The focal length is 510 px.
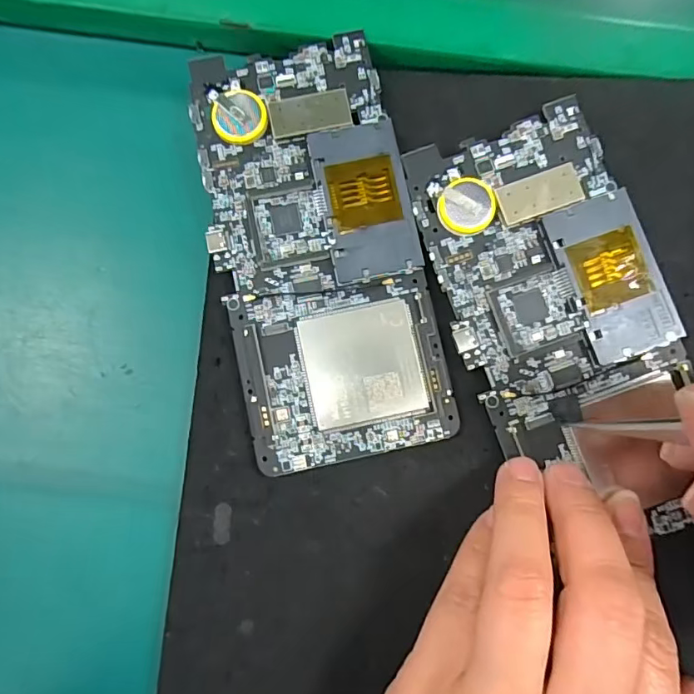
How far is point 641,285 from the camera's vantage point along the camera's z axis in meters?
0.179

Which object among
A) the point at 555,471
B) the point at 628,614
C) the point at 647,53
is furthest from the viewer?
the point at 647,53

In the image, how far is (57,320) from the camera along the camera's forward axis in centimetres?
68.6

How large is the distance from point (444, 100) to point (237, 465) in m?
0.158

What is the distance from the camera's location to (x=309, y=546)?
0.178 metres

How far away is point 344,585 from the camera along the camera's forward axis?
17.6 centimetres

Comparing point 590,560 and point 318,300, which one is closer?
point 590,560

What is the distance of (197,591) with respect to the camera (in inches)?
6.92

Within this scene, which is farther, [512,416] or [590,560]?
[512,416]

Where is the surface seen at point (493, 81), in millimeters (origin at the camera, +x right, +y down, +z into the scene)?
(57, -103, 196)

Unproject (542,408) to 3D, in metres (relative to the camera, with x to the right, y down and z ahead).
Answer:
(0.070, 0.022, 0.179)

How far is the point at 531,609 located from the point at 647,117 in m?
0.176

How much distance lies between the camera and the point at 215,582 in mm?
176

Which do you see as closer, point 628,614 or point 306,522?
point 628,614

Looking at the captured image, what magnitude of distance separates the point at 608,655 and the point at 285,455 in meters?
0.108

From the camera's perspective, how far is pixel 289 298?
0.183 m

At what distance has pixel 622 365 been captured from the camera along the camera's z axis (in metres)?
0.180

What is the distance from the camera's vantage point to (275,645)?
0.572 feet

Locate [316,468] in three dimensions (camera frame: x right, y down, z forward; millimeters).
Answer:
(-11, 43, 178)

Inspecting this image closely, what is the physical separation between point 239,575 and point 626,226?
18.3cm

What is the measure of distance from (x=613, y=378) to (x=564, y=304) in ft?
0.103

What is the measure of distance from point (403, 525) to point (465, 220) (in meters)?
0.112

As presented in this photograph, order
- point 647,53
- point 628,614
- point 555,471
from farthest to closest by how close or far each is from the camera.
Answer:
point 647,53
point 555,471
point 628,614
